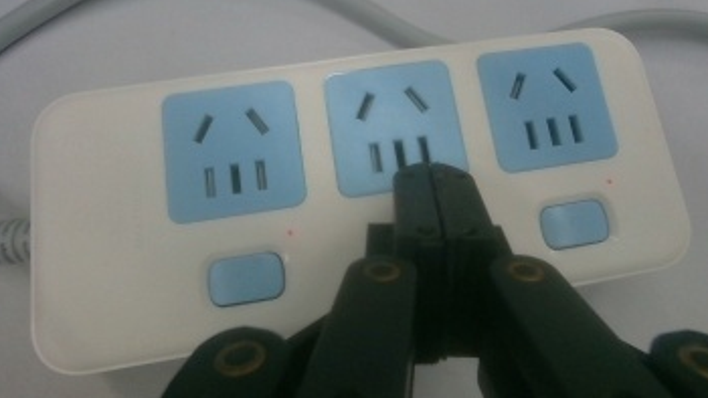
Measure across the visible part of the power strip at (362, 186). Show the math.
Physical size: about 16.2 cm
Edge pixels: (34, 241), (662, 136)
Size in the image = sqrt((662 - 34)^2 + (241 - 136)^2) = 637 px
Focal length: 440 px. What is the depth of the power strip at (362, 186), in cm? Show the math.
Depth = focal length * physical size / size in the image = 440 * 16.2 / 637 = 11.2 cm
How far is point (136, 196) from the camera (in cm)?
10.7
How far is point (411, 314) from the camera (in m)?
0.062
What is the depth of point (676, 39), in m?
0.160
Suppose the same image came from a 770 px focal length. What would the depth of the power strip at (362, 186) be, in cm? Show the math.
Depth = focal length * physical size / size in the image = 770 * 16.2 / 637 = 19.6 cm
